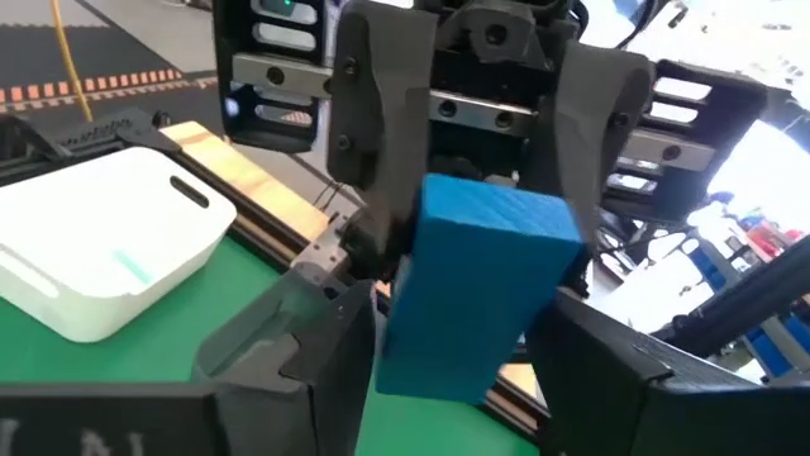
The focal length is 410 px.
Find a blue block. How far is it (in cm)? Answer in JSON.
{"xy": [496, 242], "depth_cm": 7.8}
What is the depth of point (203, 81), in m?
2.48
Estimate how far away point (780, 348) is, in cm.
281.6
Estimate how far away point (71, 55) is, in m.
1.96
